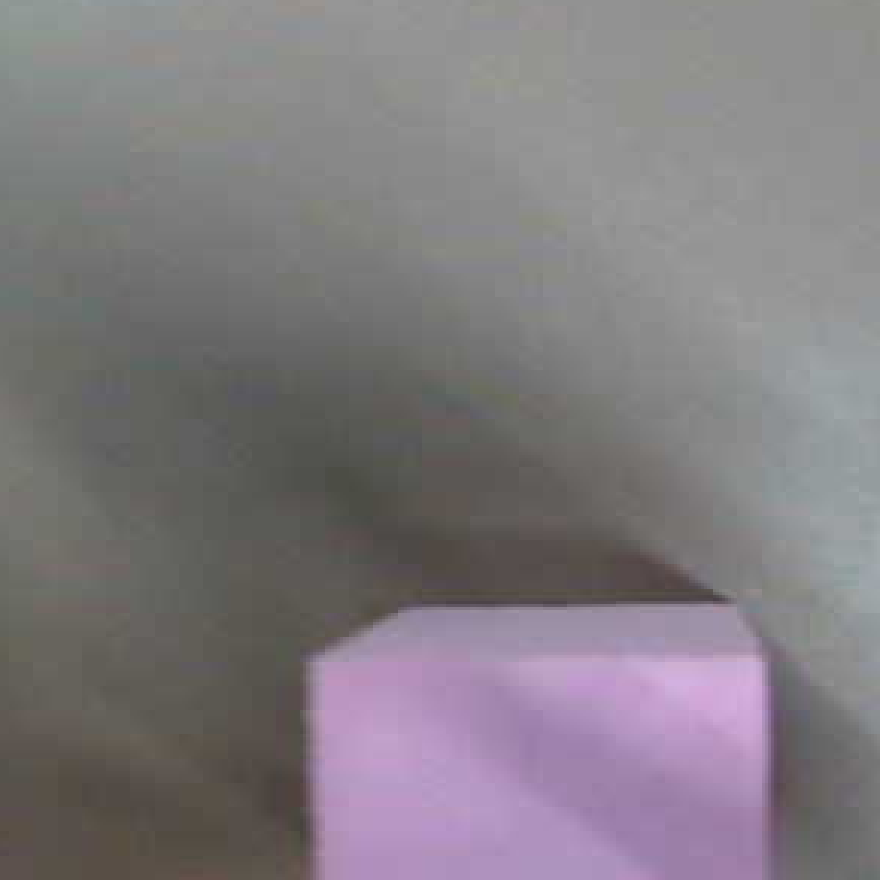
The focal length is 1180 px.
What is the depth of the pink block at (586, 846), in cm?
16.4
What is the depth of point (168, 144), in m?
0.220
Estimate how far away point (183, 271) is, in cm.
22.0
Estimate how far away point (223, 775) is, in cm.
22.2
